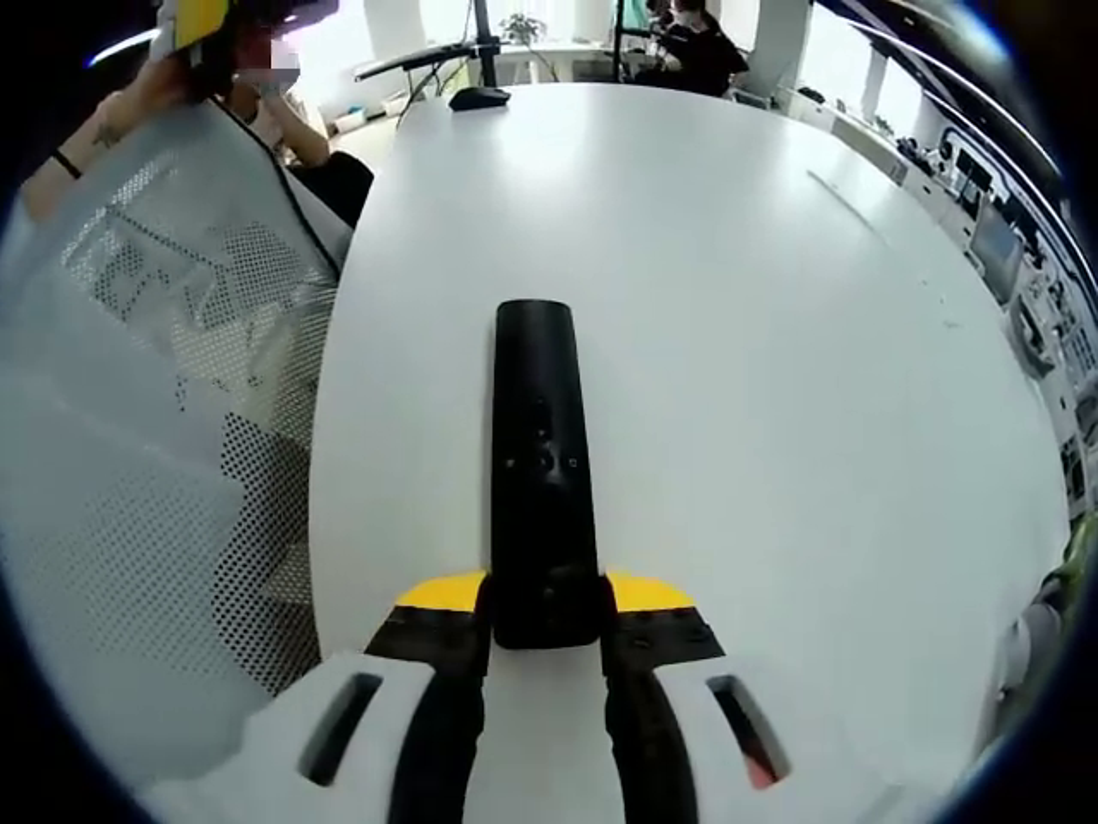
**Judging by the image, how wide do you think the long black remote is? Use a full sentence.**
The real-world width of the long black remote is close to 3.6 centimetres.

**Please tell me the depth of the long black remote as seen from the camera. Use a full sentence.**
From the look of it, the long black remote is 10.9 centimetres from the camera.

